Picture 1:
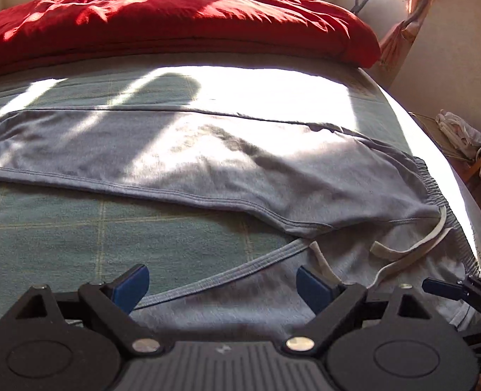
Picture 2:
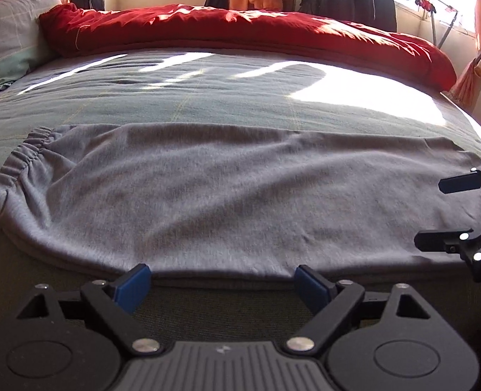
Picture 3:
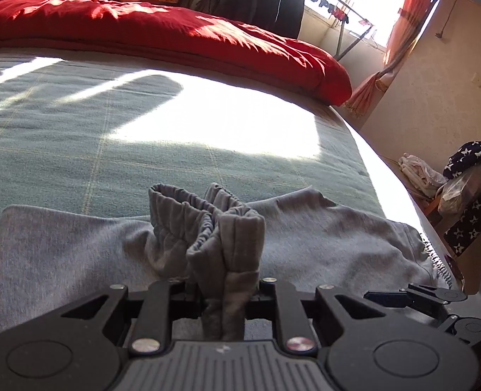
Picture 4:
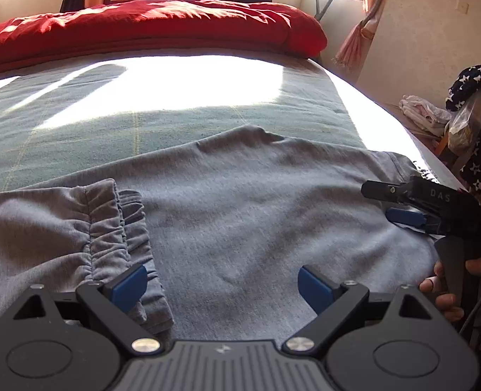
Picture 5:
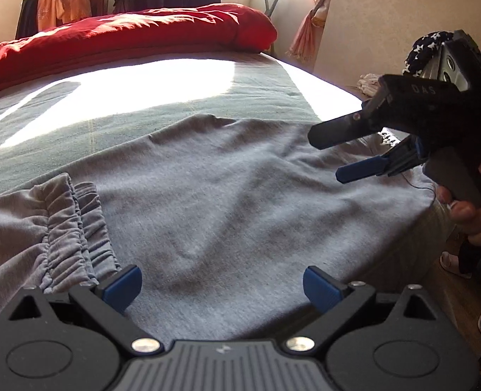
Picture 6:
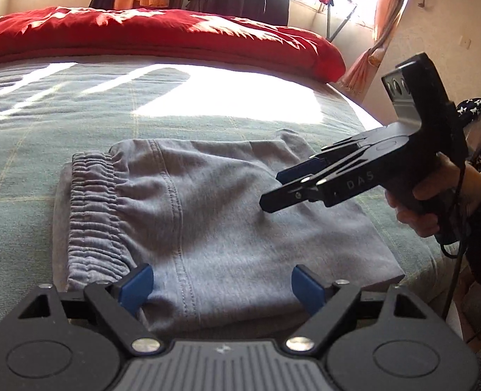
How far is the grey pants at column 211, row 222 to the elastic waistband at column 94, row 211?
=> 91mm
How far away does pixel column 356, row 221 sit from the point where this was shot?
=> 274mm
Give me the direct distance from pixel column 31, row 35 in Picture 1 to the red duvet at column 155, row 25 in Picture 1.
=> 342mm
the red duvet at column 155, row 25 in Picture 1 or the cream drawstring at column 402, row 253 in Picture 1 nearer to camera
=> the cream drawstring
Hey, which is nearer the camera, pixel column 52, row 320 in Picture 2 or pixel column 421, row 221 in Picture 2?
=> pixel column 52, row 320 in Picture 2
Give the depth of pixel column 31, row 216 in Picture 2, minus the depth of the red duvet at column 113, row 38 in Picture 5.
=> -463mm
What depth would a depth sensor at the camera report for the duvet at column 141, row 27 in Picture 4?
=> 621mm
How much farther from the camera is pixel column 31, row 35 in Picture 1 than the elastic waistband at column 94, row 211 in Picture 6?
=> 251mm
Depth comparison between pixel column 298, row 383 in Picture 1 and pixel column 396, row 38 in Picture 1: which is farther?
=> pixel column 396, row 38 in Picture 1
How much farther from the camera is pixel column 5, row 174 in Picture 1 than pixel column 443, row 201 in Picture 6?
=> 69mm
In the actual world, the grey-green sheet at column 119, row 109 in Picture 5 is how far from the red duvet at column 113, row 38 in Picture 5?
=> 466mm
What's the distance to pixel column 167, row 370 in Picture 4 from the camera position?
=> 48mm
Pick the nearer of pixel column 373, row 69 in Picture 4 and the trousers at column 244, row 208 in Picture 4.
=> the trousers at column 244, row 208 in Picture 4
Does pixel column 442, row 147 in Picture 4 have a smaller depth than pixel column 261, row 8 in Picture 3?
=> yes
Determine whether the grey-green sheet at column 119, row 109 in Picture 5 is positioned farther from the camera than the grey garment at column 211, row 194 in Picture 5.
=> yes
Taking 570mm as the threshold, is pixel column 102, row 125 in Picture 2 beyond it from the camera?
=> no
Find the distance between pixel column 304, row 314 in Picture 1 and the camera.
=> 242mm
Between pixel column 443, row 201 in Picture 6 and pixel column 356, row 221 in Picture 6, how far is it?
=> 106mm
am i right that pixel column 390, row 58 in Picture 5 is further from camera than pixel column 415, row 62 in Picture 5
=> yes
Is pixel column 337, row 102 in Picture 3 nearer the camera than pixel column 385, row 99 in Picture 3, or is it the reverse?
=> pixel column 337, row 102 in Picture 3
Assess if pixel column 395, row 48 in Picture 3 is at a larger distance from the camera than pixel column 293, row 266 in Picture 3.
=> yes
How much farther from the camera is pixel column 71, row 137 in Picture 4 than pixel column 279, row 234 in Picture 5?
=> 75mm
